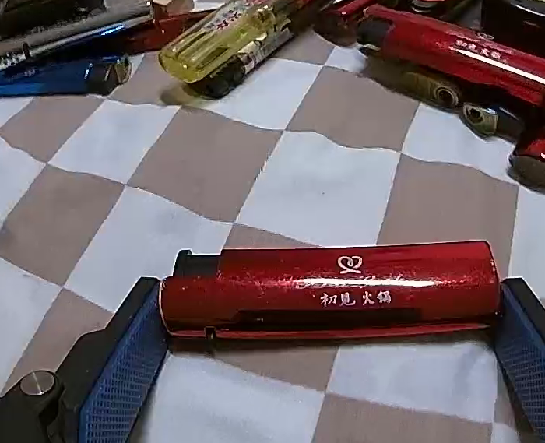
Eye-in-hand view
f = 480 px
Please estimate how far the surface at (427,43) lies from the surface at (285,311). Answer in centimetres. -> 10.2cm.
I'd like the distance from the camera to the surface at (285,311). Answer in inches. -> 4.2in.
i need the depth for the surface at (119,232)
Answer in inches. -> 5.5in.
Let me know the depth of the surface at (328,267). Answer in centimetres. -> 11.0cm.
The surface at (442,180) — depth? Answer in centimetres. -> 13.5cm.
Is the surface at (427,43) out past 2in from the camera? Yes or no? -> Yes.
